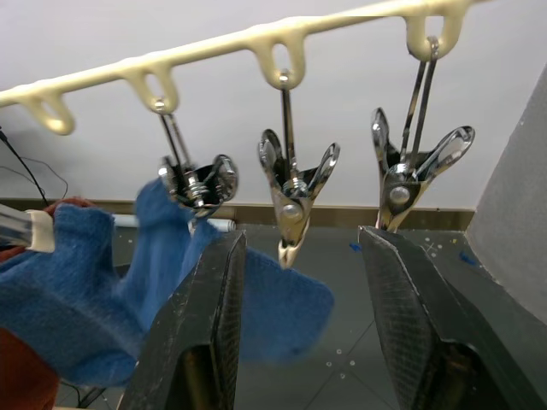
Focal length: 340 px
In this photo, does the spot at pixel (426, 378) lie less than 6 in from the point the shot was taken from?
Yes.
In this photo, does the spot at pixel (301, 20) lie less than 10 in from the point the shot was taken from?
Yes.
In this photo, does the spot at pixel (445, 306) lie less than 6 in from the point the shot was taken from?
Yes.
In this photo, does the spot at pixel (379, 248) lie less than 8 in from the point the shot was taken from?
Yes.
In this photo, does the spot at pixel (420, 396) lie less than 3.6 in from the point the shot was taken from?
Yes.
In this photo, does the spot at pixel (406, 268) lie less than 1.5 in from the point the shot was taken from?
No.
